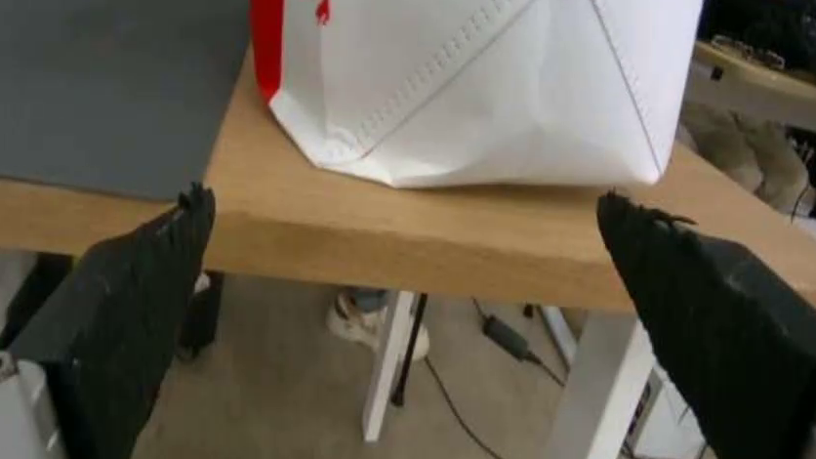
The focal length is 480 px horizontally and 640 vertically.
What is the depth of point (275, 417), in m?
1.079
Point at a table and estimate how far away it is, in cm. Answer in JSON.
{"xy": [449, 244], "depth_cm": 19.4}
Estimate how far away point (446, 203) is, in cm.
21.8
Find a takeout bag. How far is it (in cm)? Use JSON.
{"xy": [488, 20], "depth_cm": 20.4}
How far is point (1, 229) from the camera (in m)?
0.178
